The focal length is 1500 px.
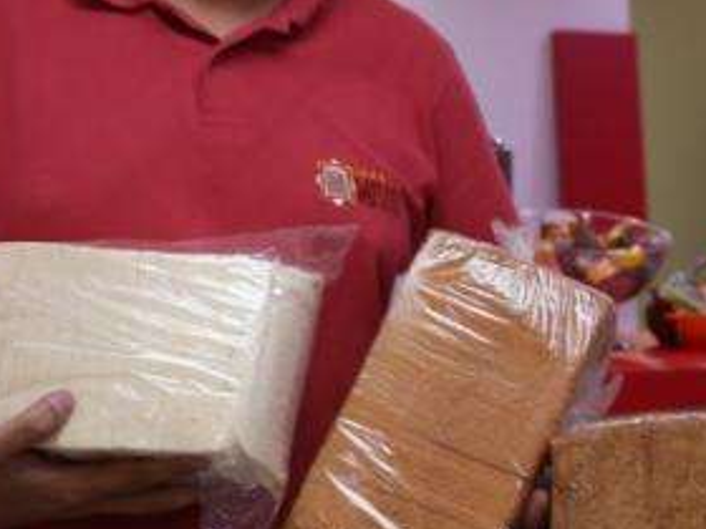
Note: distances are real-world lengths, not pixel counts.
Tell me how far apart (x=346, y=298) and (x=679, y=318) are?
58.2 inches

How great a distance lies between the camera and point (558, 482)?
1.27 m

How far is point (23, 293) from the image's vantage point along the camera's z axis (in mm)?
1291

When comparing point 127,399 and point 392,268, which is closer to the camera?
point 127,399

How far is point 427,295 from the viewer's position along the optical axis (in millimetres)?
1328

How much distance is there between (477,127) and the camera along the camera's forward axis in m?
1.67

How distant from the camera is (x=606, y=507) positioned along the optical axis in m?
1.25

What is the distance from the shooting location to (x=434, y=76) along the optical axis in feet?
5.37

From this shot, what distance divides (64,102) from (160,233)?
0.51 ft

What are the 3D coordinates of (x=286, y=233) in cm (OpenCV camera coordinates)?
(-6, -3, 139)

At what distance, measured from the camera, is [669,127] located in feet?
43.1

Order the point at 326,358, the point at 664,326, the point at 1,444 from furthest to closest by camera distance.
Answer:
the point at 664,326, the point at 326,358, the point at 1,444

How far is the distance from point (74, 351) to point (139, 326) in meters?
0.06

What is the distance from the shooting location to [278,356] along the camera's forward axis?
4.25 feet

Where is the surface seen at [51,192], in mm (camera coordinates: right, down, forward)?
(-275, -68, 1425)

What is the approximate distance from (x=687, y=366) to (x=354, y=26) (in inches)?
42.3

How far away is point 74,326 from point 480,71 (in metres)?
7.43

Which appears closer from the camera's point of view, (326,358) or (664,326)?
(326,358)

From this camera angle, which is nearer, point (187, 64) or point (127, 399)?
point (127, 399)

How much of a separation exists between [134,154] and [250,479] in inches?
13.8

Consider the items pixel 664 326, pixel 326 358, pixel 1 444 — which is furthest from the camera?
pixel 664 326

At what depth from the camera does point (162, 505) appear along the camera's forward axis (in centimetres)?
130

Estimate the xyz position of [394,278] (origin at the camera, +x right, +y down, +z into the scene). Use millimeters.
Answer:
(42, 14, 1530)
